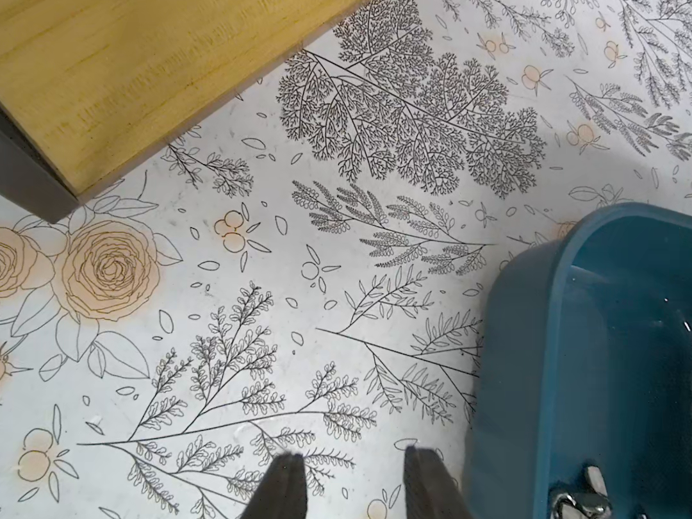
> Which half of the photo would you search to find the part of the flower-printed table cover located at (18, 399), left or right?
Left
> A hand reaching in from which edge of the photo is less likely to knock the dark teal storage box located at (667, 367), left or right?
Left
